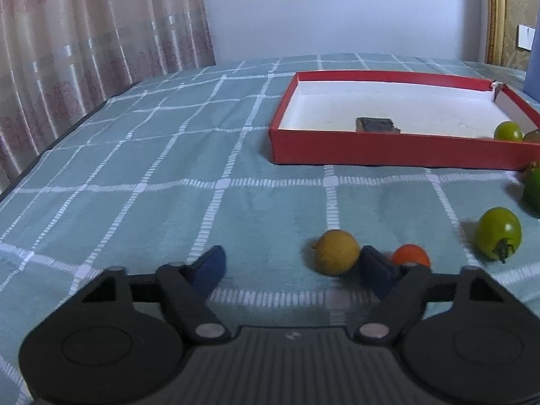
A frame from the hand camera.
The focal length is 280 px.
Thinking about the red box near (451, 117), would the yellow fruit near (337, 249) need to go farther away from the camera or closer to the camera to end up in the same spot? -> farther
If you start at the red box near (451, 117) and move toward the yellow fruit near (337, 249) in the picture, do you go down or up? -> down
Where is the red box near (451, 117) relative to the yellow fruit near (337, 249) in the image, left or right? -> right
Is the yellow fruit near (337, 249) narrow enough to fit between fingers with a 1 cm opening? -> no
